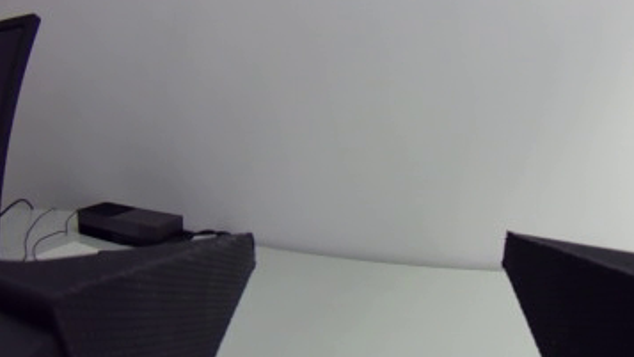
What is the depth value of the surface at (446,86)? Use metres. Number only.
0.724
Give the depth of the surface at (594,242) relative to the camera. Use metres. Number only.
0.685
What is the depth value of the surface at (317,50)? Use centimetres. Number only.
78.2
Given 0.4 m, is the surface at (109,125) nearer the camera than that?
No.
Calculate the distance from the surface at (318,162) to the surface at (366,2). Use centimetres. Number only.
33.6
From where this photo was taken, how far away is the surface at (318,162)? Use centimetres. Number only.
81.9
